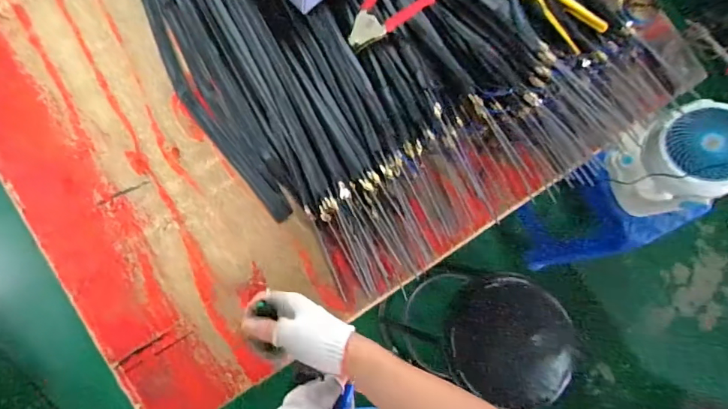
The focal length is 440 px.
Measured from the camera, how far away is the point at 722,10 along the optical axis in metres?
2.28

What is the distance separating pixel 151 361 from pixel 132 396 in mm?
60

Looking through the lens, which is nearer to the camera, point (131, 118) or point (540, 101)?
point (131, 118)

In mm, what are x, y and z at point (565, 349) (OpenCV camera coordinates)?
(422, 308, 987)

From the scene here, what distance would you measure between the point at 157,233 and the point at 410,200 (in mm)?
424

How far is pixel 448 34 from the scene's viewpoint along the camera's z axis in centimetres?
81.5

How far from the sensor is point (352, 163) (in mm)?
734

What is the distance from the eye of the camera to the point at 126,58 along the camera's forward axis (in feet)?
2.37

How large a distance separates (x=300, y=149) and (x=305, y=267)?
0.20 meters

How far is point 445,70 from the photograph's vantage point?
813mm

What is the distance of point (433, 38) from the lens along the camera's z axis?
2.656 ft

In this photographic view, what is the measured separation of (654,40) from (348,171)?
2.258 feet

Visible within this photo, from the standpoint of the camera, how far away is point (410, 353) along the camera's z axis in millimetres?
1364

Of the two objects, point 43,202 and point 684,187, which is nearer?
point 43,202

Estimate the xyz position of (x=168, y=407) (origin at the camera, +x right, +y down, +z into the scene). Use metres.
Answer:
(-0.309, 0.320, 0.669)

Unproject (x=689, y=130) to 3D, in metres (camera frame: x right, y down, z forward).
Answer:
(0.754, -0.172, 1.115)

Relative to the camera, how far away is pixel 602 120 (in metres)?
0.85

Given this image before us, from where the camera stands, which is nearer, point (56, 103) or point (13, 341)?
point (56, 103)

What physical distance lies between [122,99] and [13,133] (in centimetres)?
18.0

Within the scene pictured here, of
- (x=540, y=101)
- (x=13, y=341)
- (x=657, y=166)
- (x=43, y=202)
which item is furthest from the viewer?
(x=13, y=341)

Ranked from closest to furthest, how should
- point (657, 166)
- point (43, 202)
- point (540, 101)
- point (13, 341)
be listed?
point (43, 202)
point (540, 101)
point (657, 166)
point (13, 341)

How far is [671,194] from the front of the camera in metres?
1.13

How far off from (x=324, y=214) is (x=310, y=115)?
167mm
